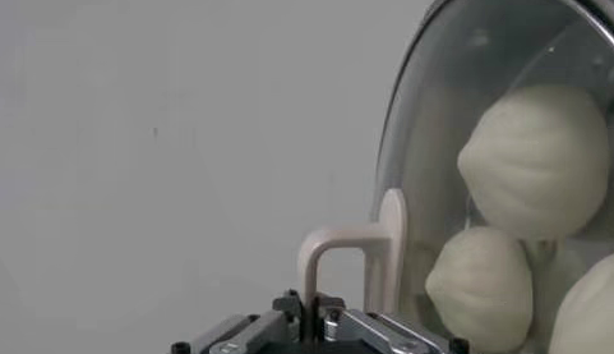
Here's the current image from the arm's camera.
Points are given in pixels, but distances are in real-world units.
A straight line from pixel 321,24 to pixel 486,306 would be 15.3in long.
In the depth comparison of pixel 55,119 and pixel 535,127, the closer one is pixel 535,127.
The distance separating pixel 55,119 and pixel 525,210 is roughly 20.6in.
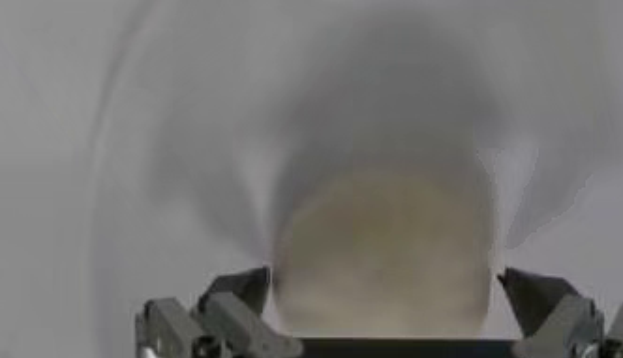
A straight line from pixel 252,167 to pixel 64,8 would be 3.9in long.
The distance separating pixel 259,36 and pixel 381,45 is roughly 1.9in.
